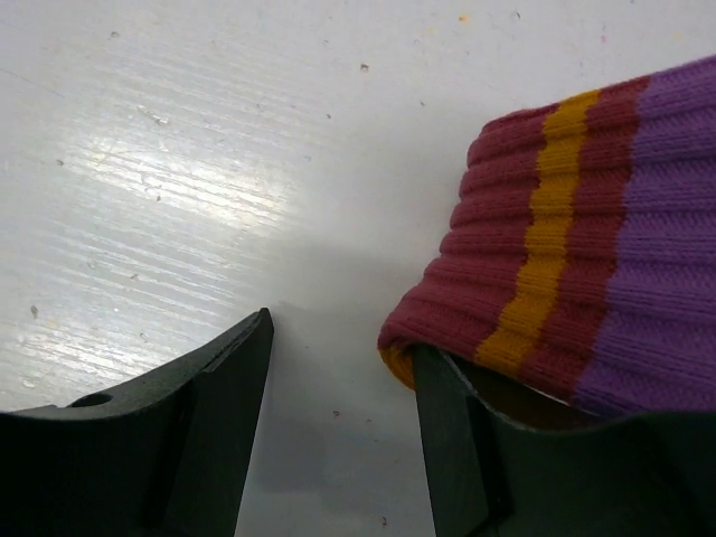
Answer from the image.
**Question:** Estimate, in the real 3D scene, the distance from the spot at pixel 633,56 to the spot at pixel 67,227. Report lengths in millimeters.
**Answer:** 223 millimeters

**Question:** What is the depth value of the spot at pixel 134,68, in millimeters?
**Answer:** 152 millimeters

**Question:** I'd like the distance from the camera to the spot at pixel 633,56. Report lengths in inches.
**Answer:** 6.8 inches

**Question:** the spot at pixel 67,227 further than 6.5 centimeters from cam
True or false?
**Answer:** true

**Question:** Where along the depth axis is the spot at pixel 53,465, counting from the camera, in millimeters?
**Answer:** 50 millimeters

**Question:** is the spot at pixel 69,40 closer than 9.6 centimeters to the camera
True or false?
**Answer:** false

